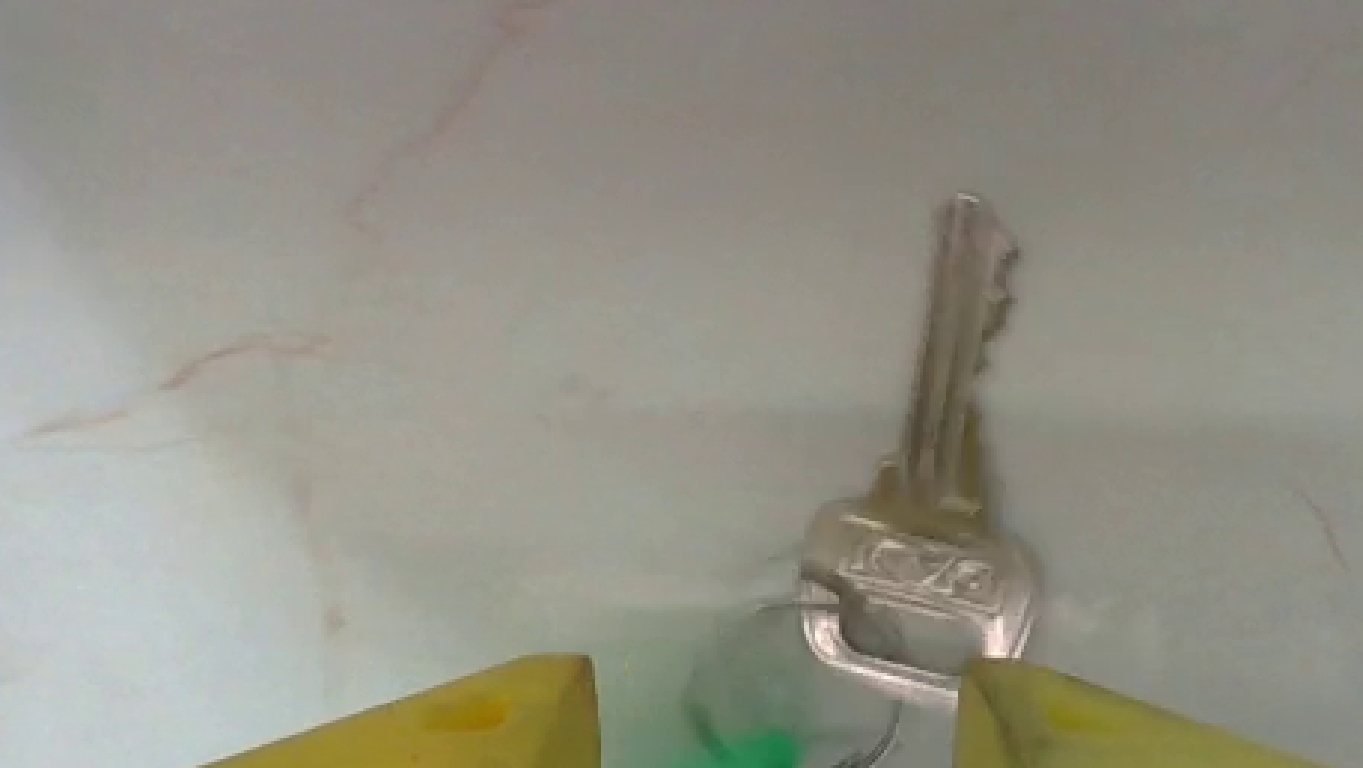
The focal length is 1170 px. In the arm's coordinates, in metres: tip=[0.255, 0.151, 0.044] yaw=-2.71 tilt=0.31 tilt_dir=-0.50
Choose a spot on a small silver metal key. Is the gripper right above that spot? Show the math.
Small silver metal key: pixel (932, 474)
Going straight down, the gripper lands at: (835, 544)
Error right in the picture ≈ 0.010 m
Error up in the picture ≈ 0.009 m
Picture right, in the arm's axes = (cos(yaw), sin(yaw)) = (cos(-2.71), sin(-2.71)) = (-0.908, -0.418)
Picture up, in the arm's axes = (-sin(yaw), cos(yaw)) = (0.418, -0.908)
Move = error right × picture right + error up × picture up = 0.010 × (-0.908, -0.418) + 0.009 × (0.418, -0.908) = (-0.005, -0.012) m
Goal = tip + move = (0.255, 0.151) + (-0.005, -0.012) = (0.250, 0.139) m
Length of the move = √((-0.005)² + (-0.012)²) = 0.013 m
Lined up (within 0.02 m)? 0.013 < 0.02, so yes
